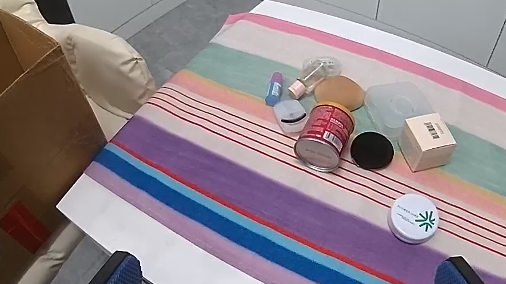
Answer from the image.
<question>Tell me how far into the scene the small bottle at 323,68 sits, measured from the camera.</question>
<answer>It's roughly 0.477 m from the lens.</answer>
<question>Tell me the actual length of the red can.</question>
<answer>About 0.078 m, I think.</answer>
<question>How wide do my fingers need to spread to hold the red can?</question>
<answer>0.049 m wide.</answer>
